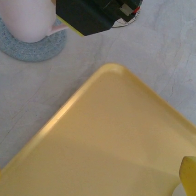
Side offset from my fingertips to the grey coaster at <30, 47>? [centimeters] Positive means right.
-8.1

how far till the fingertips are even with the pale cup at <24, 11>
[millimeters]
145

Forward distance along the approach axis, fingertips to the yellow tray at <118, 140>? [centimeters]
12.0

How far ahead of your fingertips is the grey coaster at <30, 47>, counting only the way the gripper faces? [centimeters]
19.0

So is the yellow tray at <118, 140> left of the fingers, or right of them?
right

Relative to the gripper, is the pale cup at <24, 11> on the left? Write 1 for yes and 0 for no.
1

